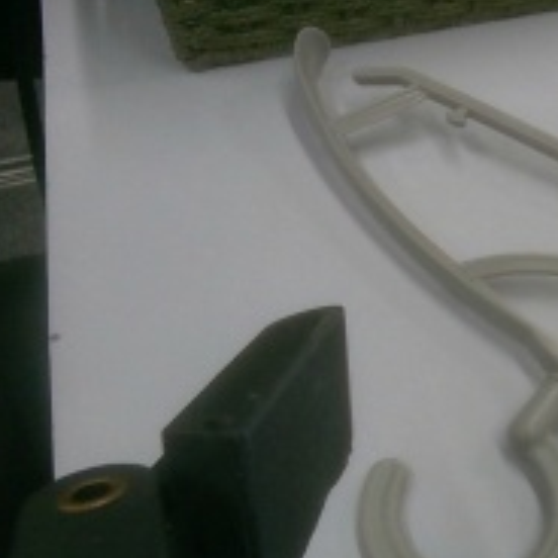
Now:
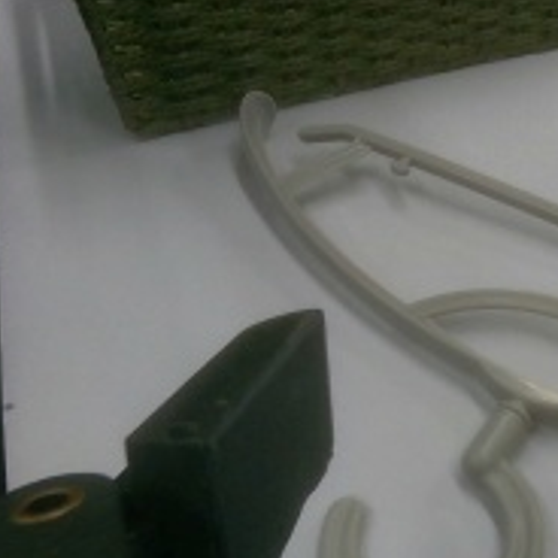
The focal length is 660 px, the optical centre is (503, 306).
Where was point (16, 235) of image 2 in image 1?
[66, 162]
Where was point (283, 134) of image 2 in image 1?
[337, 75]
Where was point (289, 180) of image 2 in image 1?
[342, 124]
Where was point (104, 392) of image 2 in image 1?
[150, 331]
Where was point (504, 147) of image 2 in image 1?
out of view
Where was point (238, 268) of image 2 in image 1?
[286, 212]
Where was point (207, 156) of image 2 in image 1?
[259, 92]
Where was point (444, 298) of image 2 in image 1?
[496, 260]
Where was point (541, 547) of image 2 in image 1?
out of view
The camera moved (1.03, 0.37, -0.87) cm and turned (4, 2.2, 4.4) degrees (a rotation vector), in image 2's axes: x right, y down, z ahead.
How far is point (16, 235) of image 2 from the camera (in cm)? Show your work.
Match in image 1: (66, 162)
Lens distortion: too large to triangulate
Depth: about 28.7 cm
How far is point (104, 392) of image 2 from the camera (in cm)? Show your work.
Match in image 1: (150, 331)
Lens distortion: small
With the camera's turn undone = (150, 331) rotated by (-4, -2.2, -4.4) degrees = (119, 407)
Parallax in x = 119 - 104 = 15 px
Pixels from centre = 119 - 503 = -384 px
Depth = (focal length * move right - pixels from centre * move ahead) / parallax = (660 * 1.03 - (-384) * (-0.87)) / 15 = (679.8 - 334.08) / 15 = 345.72 / 15 = 23.0 cm
